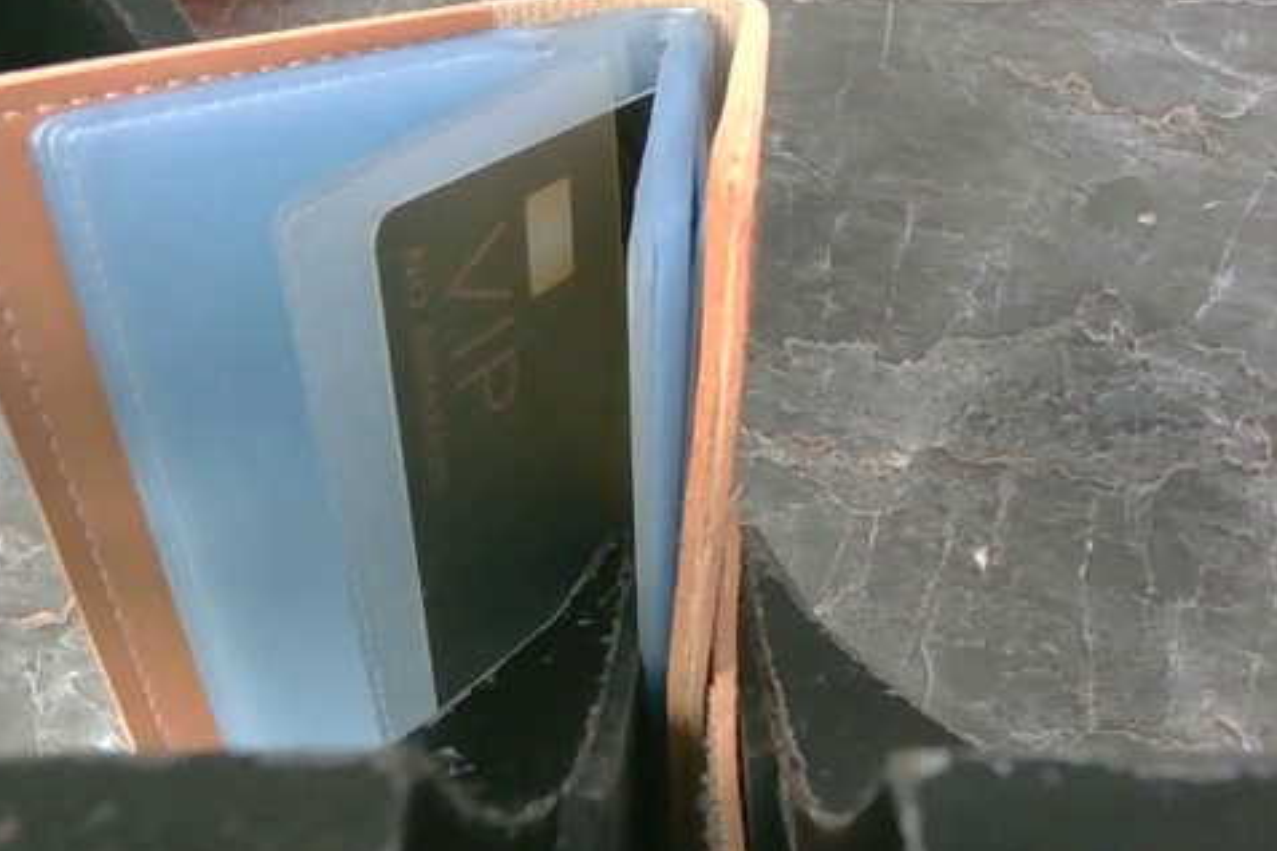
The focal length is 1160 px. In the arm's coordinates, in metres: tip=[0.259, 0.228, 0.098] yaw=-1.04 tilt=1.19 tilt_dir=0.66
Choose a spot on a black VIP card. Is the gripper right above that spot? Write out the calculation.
Black VIP card: pixel (496, 252)
Where the gripper would land: (836, 622)
Gap right in the image: about -0.005 m
Gap up in the image: about 0.023 m
Image right, in the arm's axes = (cos(yaw), sin(yaw)) = (cos(-1.04), sin(-1.04)) = (0.506, -0.862)
Image up, in the arm's axes = (-sin(yaw), cos(yaw)) = (0.862, 0.506)
Move = gap right * image right + gap up * image up = -0.005 * (0.506, -0.862) + 0.023 * (0.862, 0.506) = (0.017, 0.016) m
New position = tip + move = (0.259, 0.228) + (0.017, 0.016) = (0.276, 0.244) m
Distance to move = sqrt(0.017^2 + 0.016^2) = 0.023 m
Lined up (within 0.02 m)? 0.023 >= 0.02, so no
